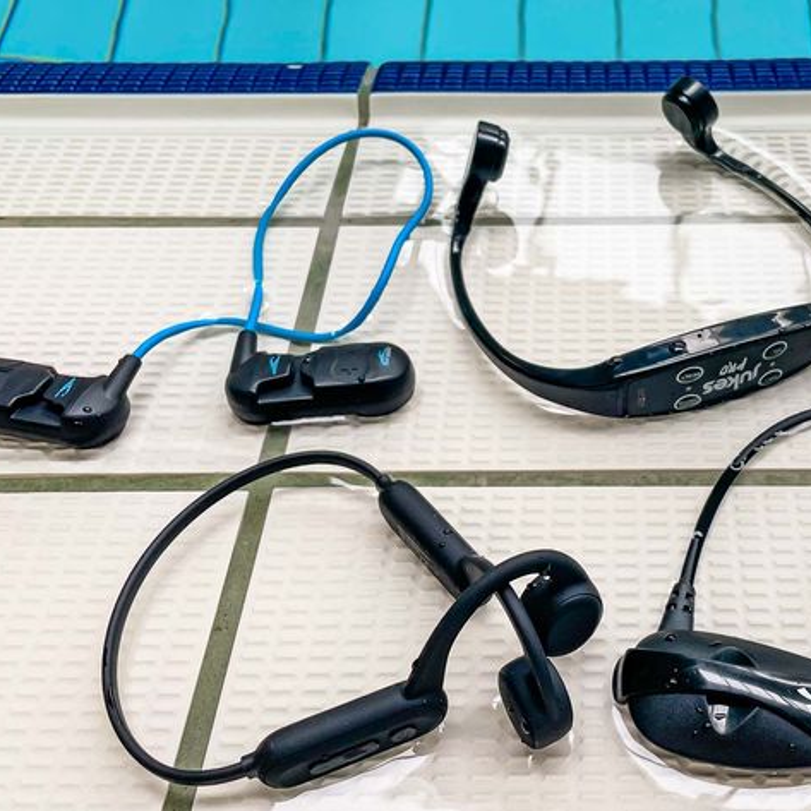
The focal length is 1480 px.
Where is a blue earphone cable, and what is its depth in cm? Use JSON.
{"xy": [264, 235], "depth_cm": 53.7}
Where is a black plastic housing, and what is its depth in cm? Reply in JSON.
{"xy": [744, 703], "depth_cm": 38.9}
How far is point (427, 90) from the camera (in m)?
0.598
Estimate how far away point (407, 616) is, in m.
0.436
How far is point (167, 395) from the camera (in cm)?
48.9
